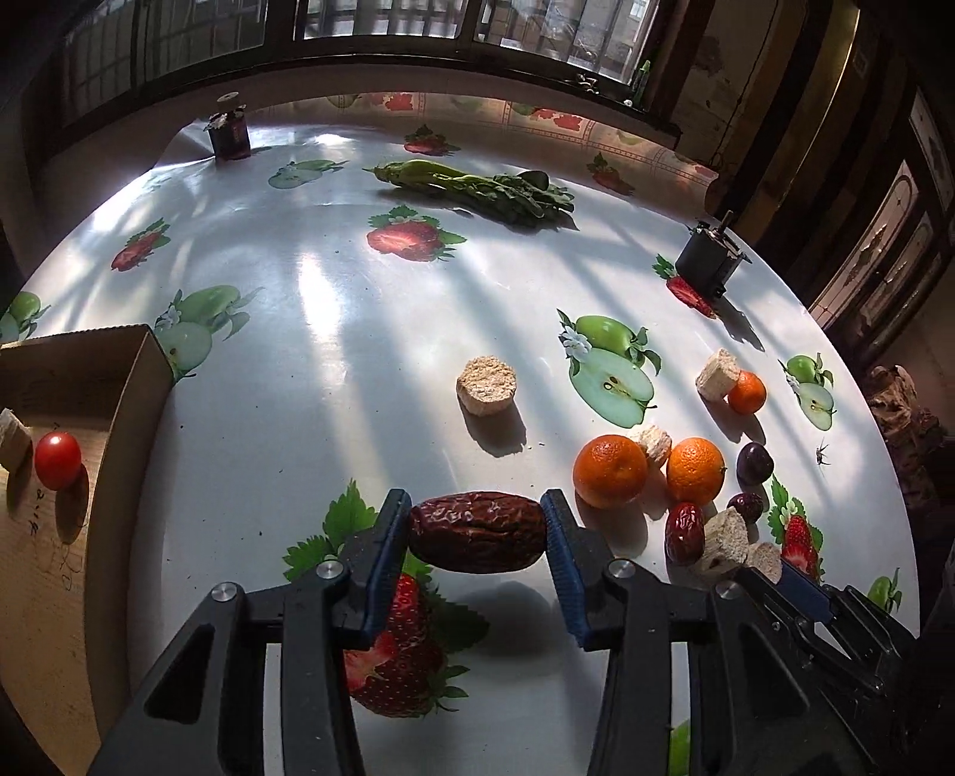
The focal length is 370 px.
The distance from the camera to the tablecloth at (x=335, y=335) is 188mm.
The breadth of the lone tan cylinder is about 28mm.
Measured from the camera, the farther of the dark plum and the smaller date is the dark plum.
